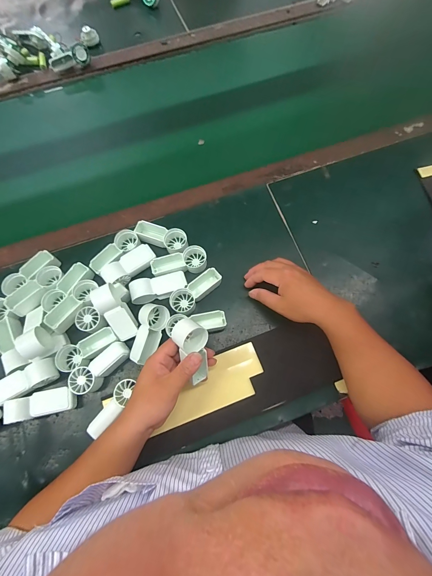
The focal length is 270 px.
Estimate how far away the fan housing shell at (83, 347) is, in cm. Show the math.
Opposite edges: (55, 365), (116, 337)
Actual size ≈ 10.5 cm
Apparent size = √((116 − 55)² + (365 − 337)²) = 67 px
Distance = focal length × actual size / apparent size = 270 × 10.5 / 67 = 42.3 cm
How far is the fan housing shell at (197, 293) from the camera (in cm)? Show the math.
Opposite edges: (174, 311), (216, 269)
Actual size ≈ 9.9 cm
Apparent size = √((216 − 174)² + (311 − 269)²) = 59 px
Distance = focal length × actual size / apparent size = 270 × 9.9 / 59 = 45.3 cm
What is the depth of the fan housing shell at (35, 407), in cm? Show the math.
Opposite edges: (3, 413), (76, 396)
Actual size ≈ 11.1 cm
Apparent size = √((76 − 3)² + (413 − 396)²) = 75 px
Distance = focal length × actual size / apparent size = 270 × 11.1 / 75 = 40.0 cm
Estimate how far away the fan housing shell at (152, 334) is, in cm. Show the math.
Opposite edges: (159, 304), (136, 364)
Actual size ≈ 10.0 cm
Apparent size = √((159 − 136)² + (364 − 304)²) = 64 px
Distance = focal length × actual size / apparent size = 270 × 10.0 / 64 = 42.2 cm
